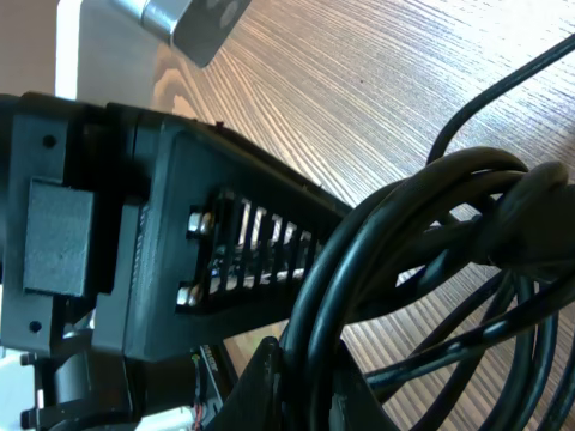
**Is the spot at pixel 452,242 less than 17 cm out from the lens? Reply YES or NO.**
YES

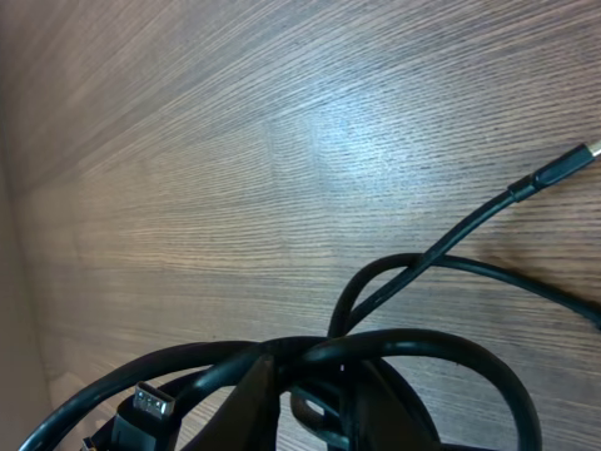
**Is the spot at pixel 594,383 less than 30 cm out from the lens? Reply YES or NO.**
YES

